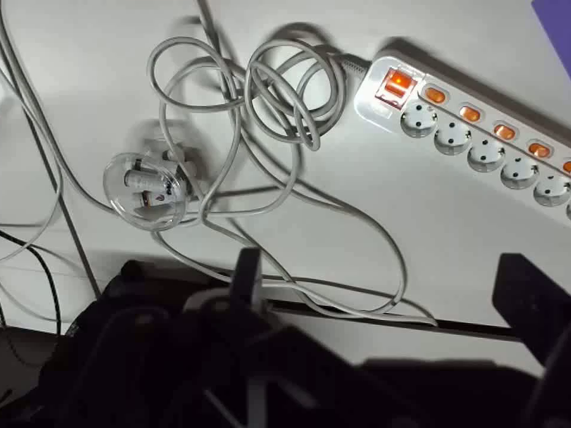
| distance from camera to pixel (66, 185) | 72.3 centimetres |
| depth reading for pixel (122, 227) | 74.1 centimetres |
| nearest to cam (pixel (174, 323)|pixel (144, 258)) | pixel (174, 323) |
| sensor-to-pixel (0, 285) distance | 92.0 centimetres |
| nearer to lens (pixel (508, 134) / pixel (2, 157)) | pixel (508, 134) |
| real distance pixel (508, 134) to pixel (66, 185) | 65.1 centimetres |
